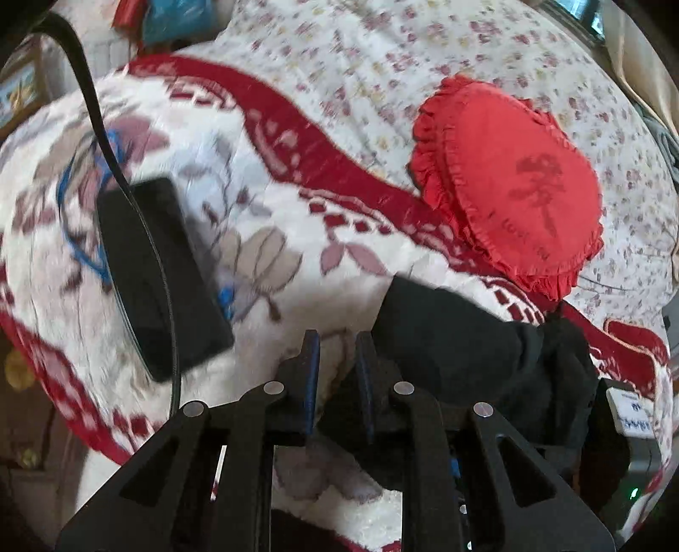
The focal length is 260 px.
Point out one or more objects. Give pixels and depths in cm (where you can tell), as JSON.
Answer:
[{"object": "dark cable", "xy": [110, 161]}, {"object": "black pants", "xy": [458, 340], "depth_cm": 18.0}, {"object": "floral blanket", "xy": [297, 204], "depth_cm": 29.9}, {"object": "black phone", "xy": [157, 276], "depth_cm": 16.2}, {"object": "red frilled cushion", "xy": [509, 183], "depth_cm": 29.5}]

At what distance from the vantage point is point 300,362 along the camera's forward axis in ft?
0.31

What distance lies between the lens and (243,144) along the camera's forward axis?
10.06 inches

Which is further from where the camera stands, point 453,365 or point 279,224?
point 279,224

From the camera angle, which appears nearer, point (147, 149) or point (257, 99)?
point (147, 149)

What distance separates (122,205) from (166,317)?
0.10 meters

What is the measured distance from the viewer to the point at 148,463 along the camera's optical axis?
42 mm

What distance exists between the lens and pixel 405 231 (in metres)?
0.31

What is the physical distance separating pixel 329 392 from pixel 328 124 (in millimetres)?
421

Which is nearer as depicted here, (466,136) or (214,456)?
(214,456)

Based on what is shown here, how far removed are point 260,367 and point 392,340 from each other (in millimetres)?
98

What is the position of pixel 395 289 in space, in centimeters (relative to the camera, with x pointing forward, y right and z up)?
(18.4, 4.2, -0.8)

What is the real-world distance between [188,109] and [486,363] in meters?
0.39

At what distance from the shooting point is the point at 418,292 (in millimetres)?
185

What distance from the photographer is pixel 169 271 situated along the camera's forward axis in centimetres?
16.9

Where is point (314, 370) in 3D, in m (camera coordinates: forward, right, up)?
(0.093, -0.008, -0.034)

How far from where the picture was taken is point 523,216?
0.30 meters

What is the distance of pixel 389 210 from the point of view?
1.097 feet
